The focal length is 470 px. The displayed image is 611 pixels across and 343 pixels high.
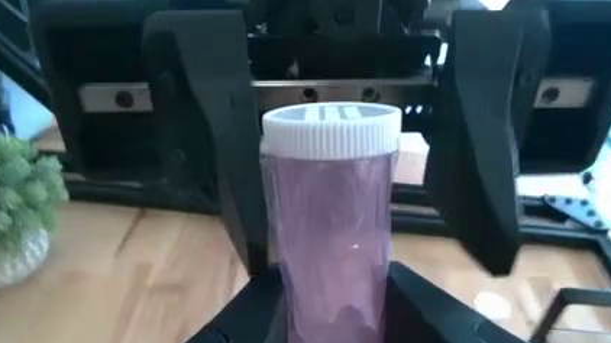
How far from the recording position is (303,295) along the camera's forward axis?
0.094m

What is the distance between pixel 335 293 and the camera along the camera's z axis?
3.63 inches

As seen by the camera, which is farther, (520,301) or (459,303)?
(520,301)

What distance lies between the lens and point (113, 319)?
41.6 centimetres

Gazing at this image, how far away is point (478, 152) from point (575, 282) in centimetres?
47.9

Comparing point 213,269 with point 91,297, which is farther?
point 213,269

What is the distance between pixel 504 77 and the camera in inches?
5.30

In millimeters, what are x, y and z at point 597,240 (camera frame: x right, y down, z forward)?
(340, 81, 549)

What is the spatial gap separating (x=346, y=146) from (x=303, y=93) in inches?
2.68

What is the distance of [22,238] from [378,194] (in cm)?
40.2

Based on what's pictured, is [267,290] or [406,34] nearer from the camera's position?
[267,290]

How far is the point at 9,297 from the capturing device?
421 mm

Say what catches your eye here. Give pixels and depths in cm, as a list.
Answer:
- pink bottle (327, 253): 9.0 cm

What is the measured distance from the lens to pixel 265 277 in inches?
3.74

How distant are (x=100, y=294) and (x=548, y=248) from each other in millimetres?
493

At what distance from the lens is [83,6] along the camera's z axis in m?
0.144

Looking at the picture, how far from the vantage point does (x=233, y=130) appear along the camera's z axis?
0.409ft

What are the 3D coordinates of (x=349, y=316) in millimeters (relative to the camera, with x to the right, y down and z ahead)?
(9, 29, 94)
